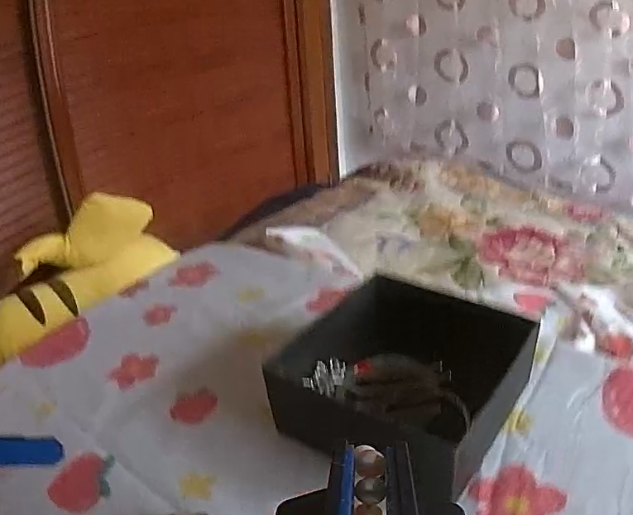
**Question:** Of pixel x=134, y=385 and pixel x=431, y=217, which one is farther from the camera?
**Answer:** It would be pixel x=431, y=217.

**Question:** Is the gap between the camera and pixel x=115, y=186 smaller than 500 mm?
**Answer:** no

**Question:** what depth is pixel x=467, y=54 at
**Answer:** About 1961 mm from the camera.

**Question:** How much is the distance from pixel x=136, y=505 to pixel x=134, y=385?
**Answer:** They're about 119 mm apart.

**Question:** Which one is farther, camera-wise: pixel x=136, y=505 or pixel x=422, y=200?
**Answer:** Pixel x=422, y=200 is the farther one.

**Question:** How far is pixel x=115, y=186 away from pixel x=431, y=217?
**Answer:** Approximately 730 mm.

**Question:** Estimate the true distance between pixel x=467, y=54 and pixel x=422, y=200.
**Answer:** I get 1047 mm.

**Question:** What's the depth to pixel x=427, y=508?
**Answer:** Roughly 84 mm.

